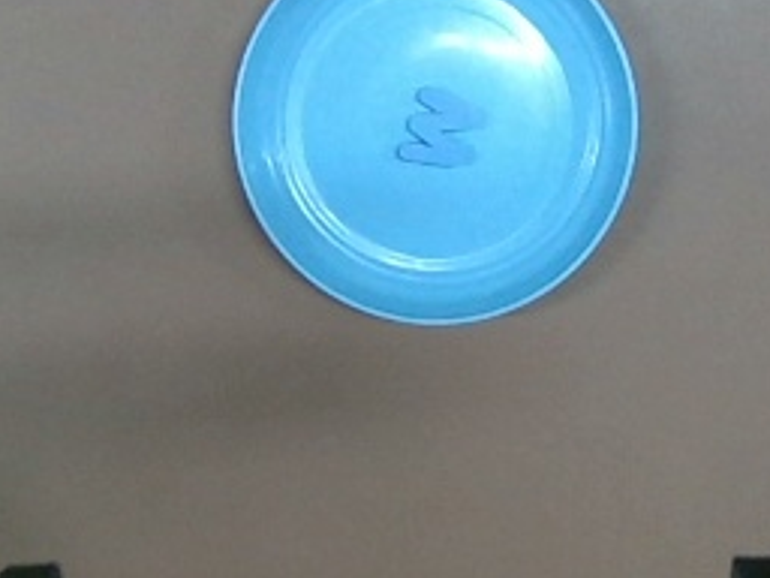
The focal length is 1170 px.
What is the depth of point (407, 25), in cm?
58.0
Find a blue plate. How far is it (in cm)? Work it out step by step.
Location: (434, 112)
Edges: (236, 123), (636, 123)
Apparent span = 636 - 236 = 400 px
Actual span ≈ 19.6 cm
Depth = focal length × actual span / apparent span = 1170 × 19.6 / 400 = 57.3 cm
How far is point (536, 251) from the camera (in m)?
0.584
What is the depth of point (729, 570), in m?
0.612
